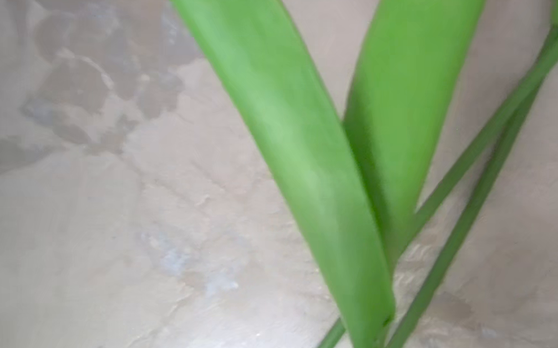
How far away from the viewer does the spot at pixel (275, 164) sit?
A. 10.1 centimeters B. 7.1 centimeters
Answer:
B
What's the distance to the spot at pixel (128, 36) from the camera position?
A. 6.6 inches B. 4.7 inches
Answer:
A
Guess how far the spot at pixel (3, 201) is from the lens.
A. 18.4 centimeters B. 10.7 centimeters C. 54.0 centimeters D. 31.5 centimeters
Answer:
A
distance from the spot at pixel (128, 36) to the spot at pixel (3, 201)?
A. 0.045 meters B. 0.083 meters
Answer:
B
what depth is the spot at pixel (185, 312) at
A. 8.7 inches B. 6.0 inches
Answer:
B
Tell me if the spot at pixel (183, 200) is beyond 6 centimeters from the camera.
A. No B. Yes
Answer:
B
